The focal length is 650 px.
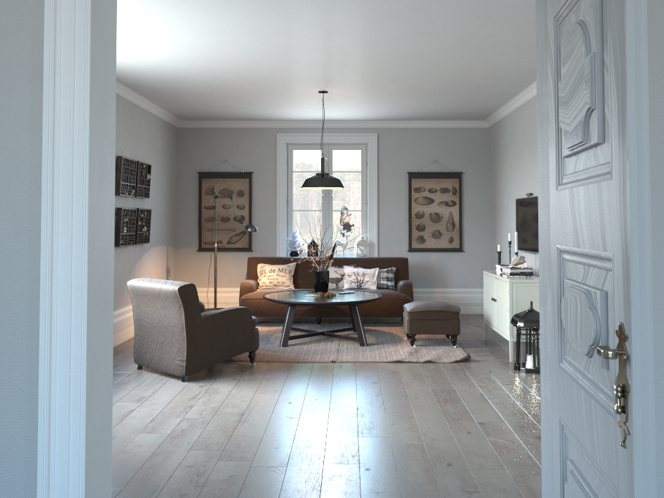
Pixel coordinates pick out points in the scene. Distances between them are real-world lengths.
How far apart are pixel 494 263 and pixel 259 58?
4720mm

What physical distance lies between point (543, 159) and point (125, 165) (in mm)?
5653

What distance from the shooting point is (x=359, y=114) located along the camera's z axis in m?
8.56

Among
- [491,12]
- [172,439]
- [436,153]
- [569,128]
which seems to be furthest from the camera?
[436,153]

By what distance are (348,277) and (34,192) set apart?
6.43 metres

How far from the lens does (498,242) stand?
866cm

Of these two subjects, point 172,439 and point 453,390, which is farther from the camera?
point 453,390

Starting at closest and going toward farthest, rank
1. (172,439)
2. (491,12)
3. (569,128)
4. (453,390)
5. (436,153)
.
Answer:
(569,128) → (172,439) → (491,12) → (453,390) → (436,153)

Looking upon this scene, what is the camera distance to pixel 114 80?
7.23 ft

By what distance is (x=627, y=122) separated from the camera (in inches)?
49.5

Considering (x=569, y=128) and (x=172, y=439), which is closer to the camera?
(x=569, y=128)

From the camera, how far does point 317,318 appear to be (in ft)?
26.5

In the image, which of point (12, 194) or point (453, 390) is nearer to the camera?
point (12, 194)

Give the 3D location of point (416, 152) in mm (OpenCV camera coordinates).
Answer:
(1192, -1363, 9151)

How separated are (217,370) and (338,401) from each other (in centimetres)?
146

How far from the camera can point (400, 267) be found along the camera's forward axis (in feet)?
28.2

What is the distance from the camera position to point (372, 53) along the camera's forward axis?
545 centimetres

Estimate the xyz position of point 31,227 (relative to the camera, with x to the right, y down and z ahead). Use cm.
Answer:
(-94, -7, 203)

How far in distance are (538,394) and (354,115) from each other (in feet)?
16.0

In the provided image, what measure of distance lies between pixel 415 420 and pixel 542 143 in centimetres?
262

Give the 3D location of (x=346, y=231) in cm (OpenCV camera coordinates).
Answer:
(21, -25, 926)

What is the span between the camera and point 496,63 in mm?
5798

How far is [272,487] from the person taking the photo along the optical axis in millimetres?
3222
